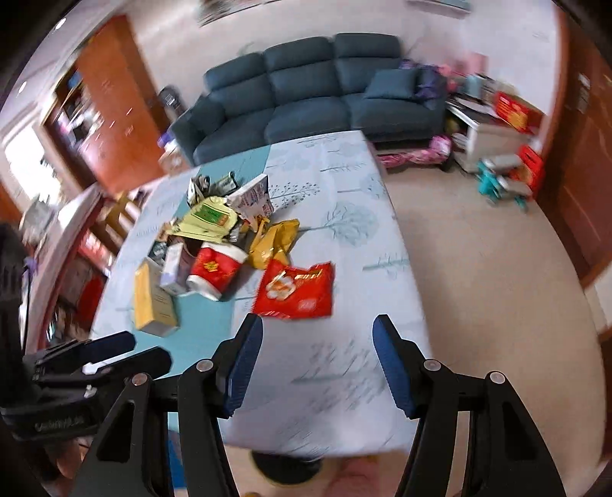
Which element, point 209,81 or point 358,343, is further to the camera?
point 209,81

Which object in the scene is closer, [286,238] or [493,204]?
[286,238]

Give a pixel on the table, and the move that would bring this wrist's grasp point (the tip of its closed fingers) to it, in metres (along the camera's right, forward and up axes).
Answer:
(344, 198), offset (0.058, 0.333, 0.163)

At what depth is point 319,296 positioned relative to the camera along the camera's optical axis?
1.124 ft

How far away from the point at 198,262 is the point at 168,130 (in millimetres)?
1982

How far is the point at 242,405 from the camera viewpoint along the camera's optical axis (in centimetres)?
27.0

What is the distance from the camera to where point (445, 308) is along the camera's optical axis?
1005mm

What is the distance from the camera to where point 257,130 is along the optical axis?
1.648 m

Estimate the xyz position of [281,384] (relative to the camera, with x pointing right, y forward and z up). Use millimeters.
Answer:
(-46, 284, -165)

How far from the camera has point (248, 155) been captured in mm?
669

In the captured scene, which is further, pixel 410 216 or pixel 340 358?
pixel 410 216

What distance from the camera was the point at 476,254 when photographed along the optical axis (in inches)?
45.09

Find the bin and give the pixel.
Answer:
[287,470]

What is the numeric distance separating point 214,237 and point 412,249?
3.627 ft

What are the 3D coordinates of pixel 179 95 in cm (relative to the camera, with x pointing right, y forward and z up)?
(-165.7, 197.5, 202.5)

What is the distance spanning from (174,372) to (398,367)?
367 mm

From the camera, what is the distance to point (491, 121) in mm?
1149

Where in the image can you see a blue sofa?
(306, 91)

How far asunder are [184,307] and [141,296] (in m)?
0.089

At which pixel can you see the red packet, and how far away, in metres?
(295, 291), 0.352 metres

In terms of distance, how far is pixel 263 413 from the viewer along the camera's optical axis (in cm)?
26.3
